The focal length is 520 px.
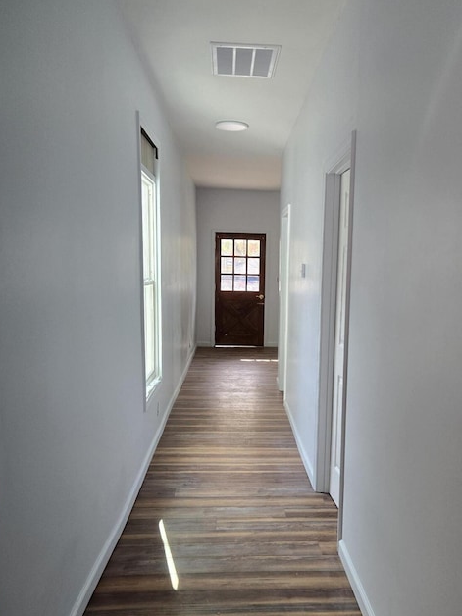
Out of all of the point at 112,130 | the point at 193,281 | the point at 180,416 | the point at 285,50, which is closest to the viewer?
the point at 112,130

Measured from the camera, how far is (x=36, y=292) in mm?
1609

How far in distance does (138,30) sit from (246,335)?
6588mm

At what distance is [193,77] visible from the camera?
3785 mm

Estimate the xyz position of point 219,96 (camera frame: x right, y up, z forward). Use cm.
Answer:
(-8, 162, 419)

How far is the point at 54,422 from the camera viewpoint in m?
1.76

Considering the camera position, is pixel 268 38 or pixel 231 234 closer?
pixel 268 38

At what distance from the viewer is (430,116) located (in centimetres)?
152

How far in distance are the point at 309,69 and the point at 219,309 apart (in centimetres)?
598

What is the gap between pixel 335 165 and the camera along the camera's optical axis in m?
2.88

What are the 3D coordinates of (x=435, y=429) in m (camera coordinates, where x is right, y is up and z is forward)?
(0.56, -0.33, 1.39)

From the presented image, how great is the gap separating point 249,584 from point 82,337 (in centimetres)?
133

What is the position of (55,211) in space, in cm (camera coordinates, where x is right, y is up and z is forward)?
(-58, 32, 180)

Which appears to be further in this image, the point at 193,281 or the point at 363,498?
the point at 193,281

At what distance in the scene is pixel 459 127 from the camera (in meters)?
1.31

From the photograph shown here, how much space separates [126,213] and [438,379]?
2037 millimetres

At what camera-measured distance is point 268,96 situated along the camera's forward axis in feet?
13.6

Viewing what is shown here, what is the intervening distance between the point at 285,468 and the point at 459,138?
9.46 feet

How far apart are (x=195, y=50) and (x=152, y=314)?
190cm

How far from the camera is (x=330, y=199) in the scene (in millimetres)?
3128

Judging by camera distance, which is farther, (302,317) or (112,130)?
(302,317)

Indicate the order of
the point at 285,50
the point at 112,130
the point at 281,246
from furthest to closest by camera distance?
the point at 281,246 > the point at 285,50 > the point at 112,130

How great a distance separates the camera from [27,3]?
160 centimetres
